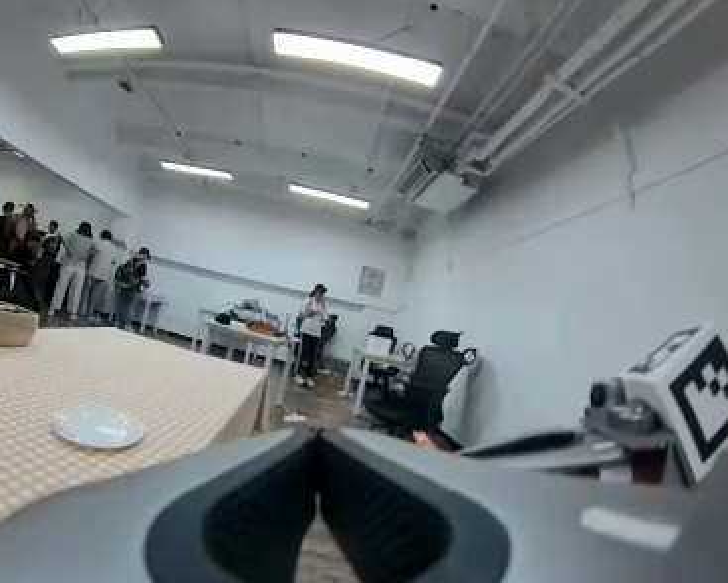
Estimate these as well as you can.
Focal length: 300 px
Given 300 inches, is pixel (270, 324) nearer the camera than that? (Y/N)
Y.
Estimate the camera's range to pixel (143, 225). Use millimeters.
Around 4805 millimeters.
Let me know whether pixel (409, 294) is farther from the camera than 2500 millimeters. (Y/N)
Y.
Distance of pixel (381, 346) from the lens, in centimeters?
Around 403.0 centimeters.
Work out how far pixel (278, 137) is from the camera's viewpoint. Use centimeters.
Around 391.5 centimeters.
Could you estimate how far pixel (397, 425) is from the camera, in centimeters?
Around 223.0 centimeters.
